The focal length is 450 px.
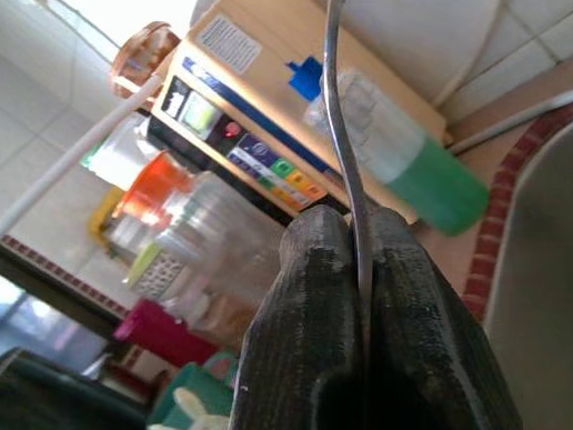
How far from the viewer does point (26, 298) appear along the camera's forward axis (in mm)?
880

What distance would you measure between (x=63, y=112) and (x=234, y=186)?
2.041 feet

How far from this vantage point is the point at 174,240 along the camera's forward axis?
0.427m

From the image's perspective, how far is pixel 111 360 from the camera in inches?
28.79

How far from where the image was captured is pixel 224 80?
0.376m

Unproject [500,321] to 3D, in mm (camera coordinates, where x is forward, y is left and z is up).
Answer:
(321, -157, -78)

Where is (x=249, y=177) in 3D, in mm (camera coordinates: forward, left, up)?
(481, 39, 41)

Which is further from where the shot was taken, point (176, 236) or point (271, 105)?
point (176, 236)

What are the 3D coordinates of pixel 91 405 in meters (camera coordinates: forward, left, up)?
(0.493, 0.206, -0.201)

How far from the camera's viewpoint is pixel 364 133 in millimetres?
347

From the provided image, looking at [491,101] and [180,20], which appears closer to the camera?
[491,101]

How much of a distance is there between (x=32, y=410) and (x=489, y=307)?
445mm

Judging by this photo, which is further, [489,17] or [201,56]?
[489,17]

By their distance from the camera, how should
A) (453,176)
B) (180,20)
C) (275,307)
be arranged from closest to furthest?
(275,307)
(453,176)
(180,20)

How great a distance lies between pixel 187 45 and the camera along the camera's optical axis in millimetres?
365

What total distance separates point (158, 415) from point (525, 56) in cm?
52.6

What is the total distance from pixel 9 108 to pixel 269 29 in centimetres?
75.0

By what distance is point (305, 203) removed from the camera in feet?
1.554

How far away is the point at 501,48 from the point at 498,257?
22.2cm

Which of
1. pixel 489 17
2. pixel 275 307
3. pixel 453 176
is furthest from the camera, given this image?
pixel 489 17

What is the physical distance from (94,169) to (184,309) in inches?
10.24

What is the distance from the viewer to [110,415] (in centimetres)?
49.5

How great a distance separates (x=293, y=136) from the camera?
394 mm
